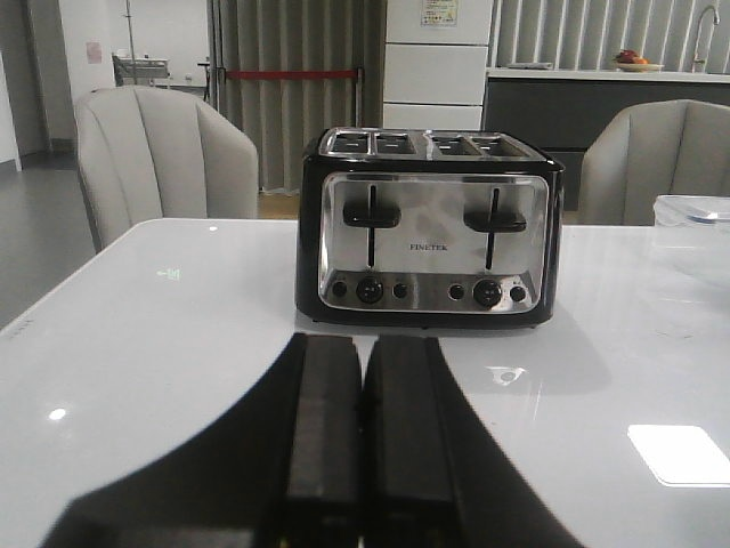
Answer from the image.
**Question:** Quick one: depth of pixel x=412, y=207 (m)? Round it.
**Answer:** approx. 0.52 metres

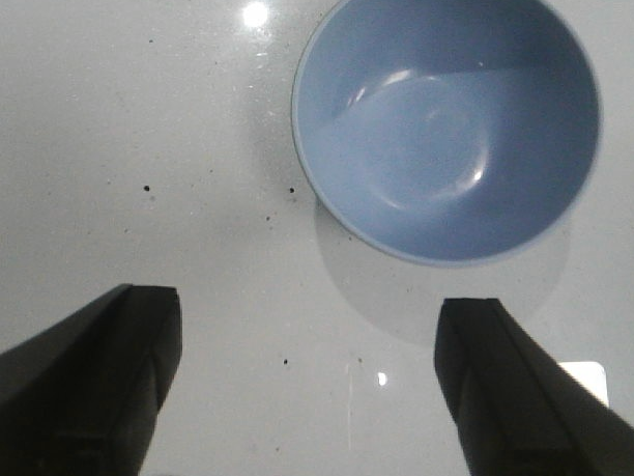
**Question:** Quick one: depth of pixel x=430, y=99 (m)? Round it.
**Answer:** approx. 0.27 metres

